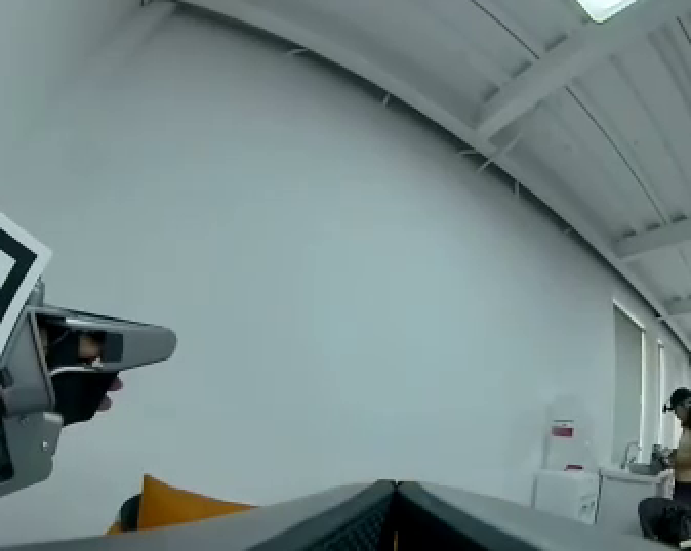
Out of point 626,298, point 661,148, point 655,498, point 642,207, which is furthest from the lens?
point 626,298

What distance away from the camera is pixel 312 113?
151.0cm

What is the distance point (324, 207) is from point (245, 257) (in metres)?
0.409

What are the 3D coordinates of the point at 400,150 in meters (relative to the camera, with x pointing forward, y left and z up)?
(1.653, -0.283, 0.687)

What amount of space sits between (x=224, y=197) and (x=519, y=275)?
5.443ft

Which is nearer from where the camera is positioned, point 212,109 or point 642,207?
point 212,109

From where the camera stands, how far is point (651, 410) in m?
2.257

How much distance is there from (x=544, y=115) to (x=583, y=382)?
1.849 metres

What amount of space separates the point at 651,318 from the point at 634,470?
7.020 feet

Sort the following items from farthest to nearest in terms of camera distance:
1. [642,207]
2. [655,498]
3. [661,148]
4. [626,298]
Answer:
[626,298] → [642,207] → [661,148] → [655,498]

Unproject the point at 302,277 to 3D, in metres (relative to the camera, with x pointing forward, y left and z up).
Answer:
(1.242, 0.170, -0.006)

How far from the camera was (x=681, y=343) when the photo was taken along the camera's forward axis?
2.899 metres

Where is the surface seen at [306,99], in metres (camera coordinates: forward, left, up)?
(1.522, 0.213, 0.887)

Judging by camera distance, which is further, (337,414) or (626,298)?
(626,298)

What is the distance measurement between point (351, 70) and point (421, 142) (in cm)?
54.5

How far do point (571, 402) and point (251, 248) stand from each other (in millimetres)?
1854

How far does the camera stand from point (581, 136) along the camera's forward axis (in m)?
1.552

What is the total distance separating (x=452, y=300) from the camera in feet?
4.861

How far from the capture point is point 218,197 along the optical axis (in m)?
1.219

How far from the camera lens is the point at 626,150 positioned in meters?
1.471

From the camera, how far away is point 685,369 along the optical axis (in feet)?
9.610

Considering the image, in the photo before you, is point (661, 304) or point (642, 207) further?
point (661, 304)

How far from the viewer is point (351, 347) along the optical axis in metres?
1.224
